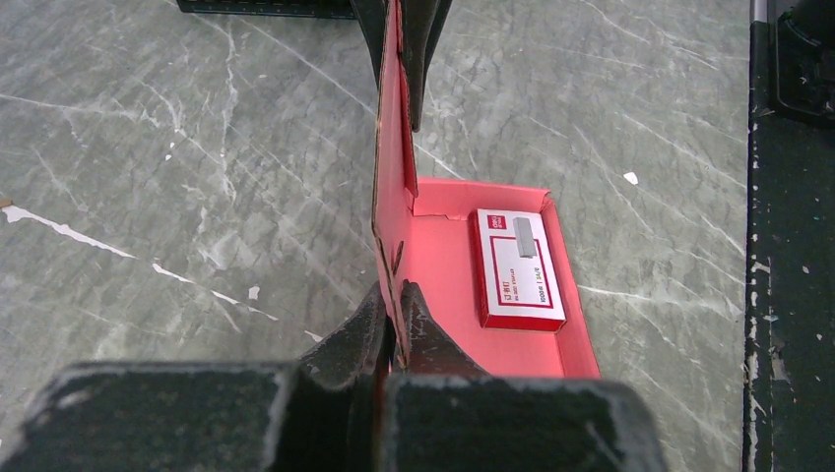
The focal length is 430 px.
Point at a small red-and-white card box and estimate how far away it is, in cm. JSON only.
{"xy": [517, 290], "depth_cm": 20.7}
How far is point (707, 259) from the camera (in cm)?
24.8
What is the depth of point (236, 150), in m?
0.28
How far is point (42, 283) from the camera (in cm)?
23.4
